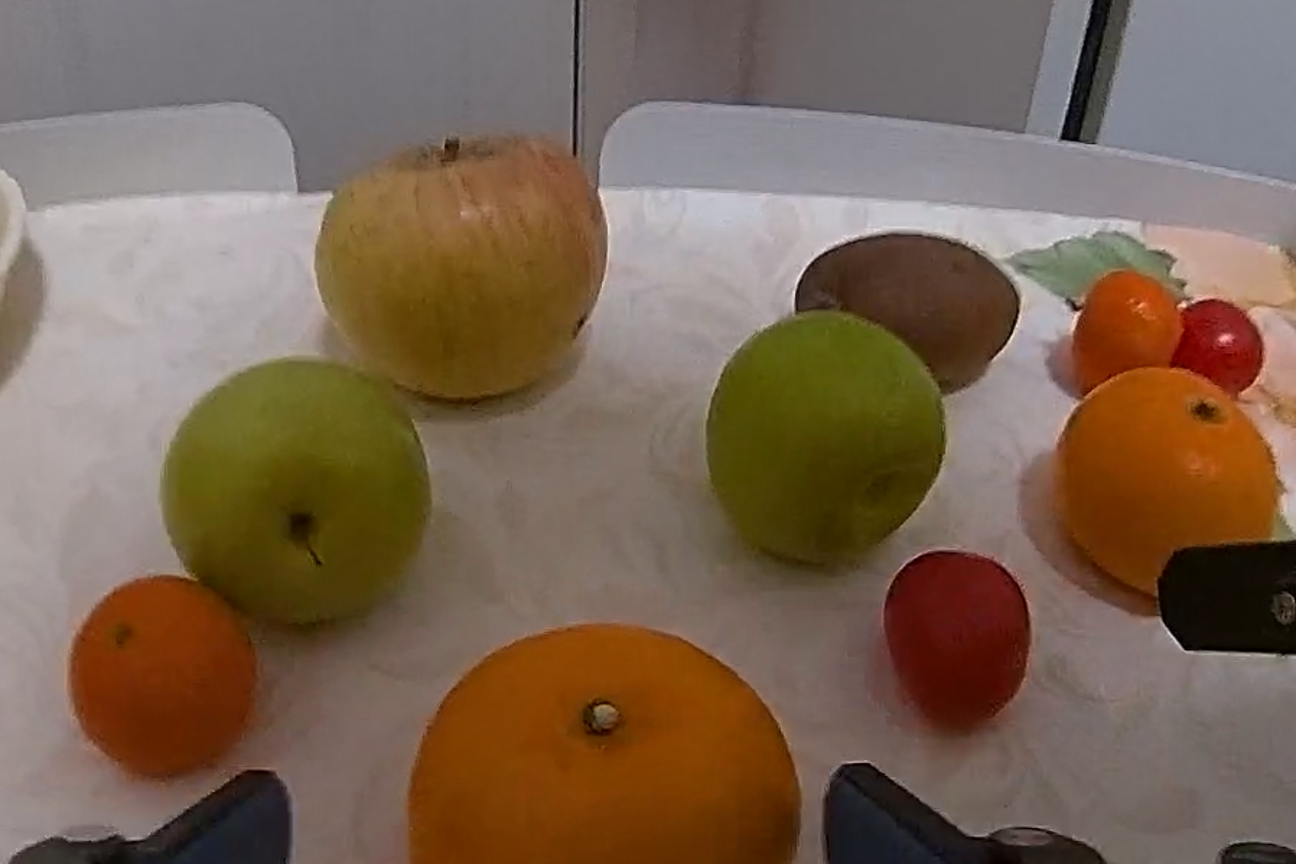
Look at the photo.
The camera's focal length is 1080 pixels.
**narrower than 100 millimetres, the green apple seen at (290,483)?
A: Yes
B: No**
A: Yes

**What is the distance between the camera and the small orange seen at (603,789)?
A: 75 millimetres
B: 39 millimetres
C: 145 millimetres**
C: 145 millimetres

